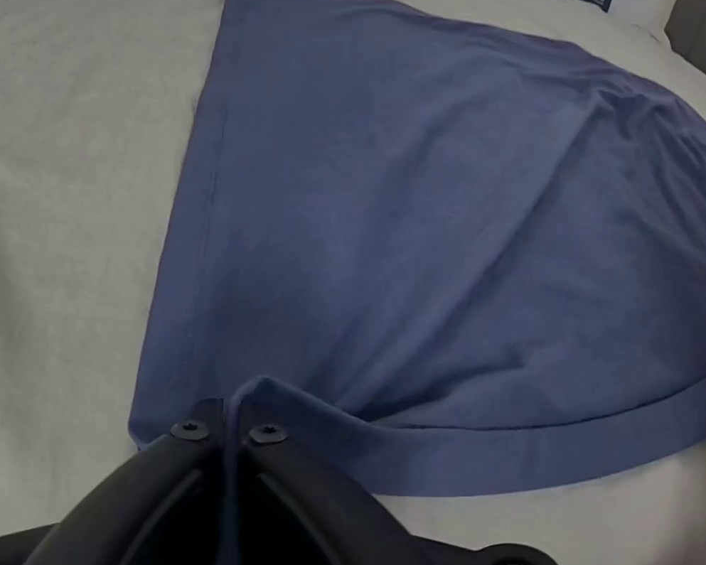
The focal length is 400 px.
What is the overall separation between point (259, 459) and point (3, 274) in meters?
0.156

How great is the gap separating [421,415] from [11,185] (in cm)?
24.1

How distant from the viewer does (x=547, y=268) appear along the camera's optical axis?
0.752 ft

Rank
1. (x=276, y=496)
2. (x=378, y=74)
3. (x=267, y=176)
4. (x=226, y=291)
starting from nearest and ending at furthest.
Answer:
1. (x=276, y=496)
2. (x=226, y=291)
3. (x=267, y=176)
4. (x=378, y=74)

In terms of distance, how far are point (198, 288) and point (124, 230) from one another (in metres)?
0.049

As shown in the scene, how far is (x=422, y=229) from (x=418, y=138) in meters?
0.074

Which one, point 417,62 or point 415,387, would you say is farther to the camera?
point 417,62

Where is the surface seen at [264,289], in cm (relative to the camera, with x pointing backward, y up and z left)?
(-17.8, -0.3, 3.9)

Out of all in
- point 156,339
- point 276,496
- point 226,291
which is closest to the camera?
point 276,496

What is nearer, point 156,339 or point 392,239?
point 156,339

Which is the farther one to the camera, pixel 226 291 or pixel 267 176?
pixel 267 176

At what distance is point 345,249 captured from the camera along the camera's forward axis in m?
0.200

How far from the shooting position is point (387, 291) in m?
0.195

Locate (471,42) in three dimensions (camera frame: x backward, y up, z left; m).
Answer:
(-0.361, 0.234, -0.135)

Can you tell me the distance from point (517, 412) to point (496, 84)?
0.275m

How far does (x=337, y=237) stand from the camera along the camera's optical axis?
7.97 inches

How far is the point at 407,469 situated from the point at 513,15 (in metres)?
0.623

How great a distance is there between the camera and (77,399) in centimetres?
12.7

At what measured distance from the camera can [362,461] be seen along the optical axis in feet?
0.480

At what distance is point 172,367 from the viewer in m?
0.147

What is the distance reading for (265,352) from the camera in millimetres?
164

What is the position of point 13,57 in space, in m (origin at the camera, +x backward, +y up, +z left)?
(-0.219, 0.191, 0.280)

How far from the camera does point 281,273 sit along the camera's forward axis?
0.604ft
